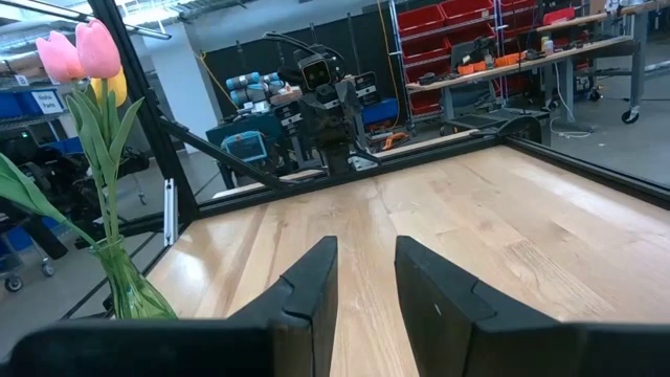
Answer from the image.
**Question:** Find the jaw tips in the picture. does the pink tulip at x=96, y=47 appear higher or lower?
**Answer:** higher

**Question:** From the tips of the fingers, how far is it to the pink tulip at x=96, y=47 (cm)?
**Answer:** ~33.9 cm

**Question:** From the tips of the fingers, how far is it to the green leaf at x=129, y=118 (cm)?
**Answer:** ~33.8 cm

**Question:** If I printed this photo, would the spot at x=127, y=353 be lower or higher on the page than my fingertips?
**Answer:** lower

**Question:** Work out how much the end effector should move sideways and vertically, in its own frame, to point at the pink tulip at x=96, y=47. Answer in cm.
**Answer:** 23.1 cm left, then 7.0 cm up

